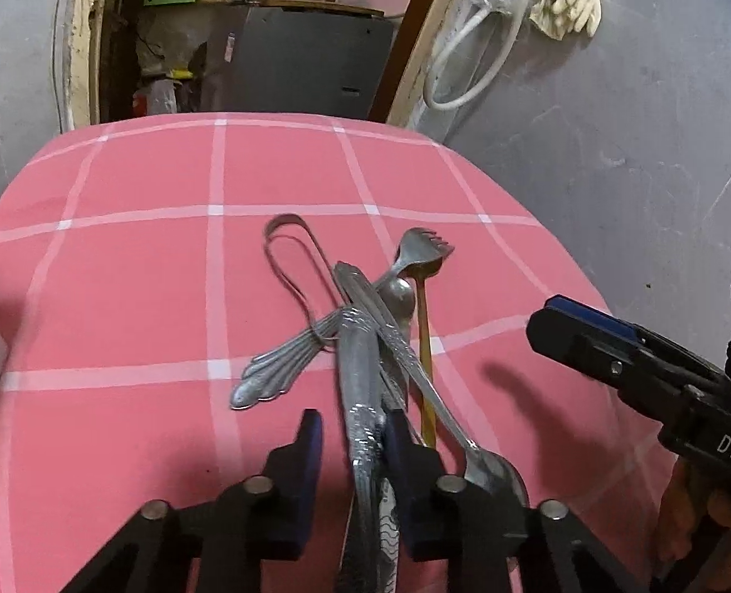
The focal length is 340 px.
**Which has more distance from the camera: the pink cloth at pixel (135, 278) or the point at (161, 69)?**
point at (161, 69)

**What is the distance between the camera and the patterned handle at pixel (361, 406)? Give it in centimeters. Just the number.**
12.1

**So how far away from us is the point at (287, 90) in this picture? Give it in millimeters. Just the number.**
894

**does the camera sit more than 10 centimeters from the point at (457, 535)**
No.

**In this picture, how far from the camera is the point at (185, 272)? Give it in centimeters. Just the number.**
15.2

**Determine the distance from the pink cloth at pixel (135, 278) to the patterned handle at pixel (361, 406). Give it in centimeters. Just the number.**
12.3

